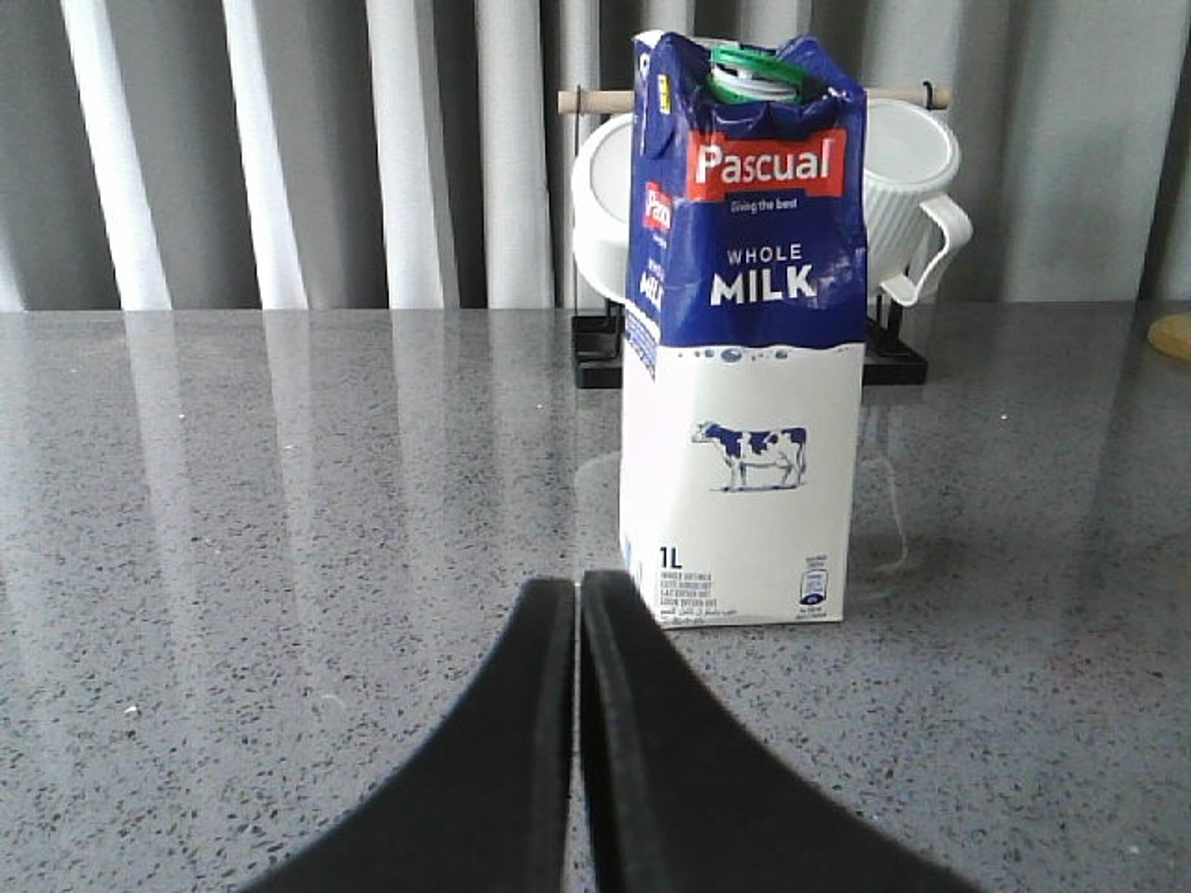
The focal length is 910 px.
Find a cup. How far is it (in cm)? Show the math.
Position in the image: (912, 149)
Opposite edges: (917, 106), (917, 300)
Size in the image = 300 − 106 = 194 px
Physical size ≈ 11.2 cm
Distance = focal length × physical size ÷ size in the image = 910 × 11.2 ÷ 194 = 52.5 cm
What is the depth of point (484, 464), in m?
0.470
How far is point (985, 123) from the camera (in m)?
0.771
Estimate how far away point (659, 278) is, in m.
0.296
